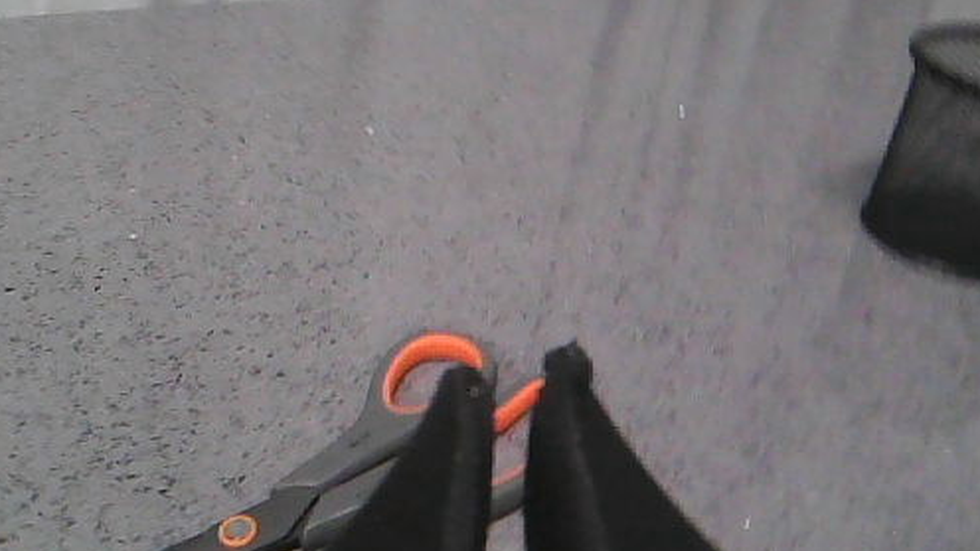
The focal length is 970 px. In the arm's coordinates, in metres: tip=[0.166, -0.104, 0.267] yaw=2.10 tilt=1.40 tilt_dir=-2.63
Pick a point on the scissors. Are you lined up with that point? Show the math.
Scissors: pixel (309, 506)
Where the gripper would land if lowered vertically: below the picture
Gap right in the picture ≈ -0.040 m
Gap up in the picture ≈ 0.115 m
Picture right, in the arm's axes = (cos(yaw), sin(yaw)) = (cos(2.10), sin(2.10)) = (-0.505, 0.863)
Picture up, in the arm's axes = (-sin(yaw), cos(yaw)) = (-0.863, -0.505)
Move = gap right × picture right + gap up × picture up = -0.040 × (-0.505, 0.863) + 0.115 × (-0.863, -0.505) = (-0.079, -0.093) m
New position = tip + move = (0.166, -0.104) + (-0.079, -0.093) = (0.087, -0.197) m
Length of the move = √((-0.079)² + (-0.093)²) = 0.122 m
Lined up (within 0.02 m)? 0.122 ≥ 0.02, so no
